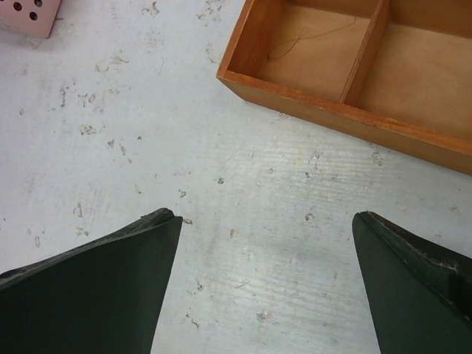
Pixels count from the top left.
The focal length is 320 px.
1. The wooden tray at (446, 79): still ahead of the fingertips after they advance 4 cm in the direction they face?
yes
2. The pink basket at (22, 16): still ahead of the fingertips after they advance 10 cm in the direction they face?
yes
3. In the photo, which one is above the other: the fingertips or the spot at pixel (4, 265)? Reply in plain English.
In the photo, the fingertips are above the spot at pixel (4, 265).
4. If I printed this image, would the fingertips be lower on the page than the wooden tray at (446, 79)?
Yes.
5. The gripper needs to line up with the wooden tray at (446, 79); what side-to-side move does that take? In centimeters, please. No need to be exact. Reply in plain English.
Estimate: 12 cm right.
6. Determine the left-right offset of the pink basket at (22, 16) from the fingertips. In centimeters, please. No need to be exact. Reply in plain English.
Something like 24 cm left.
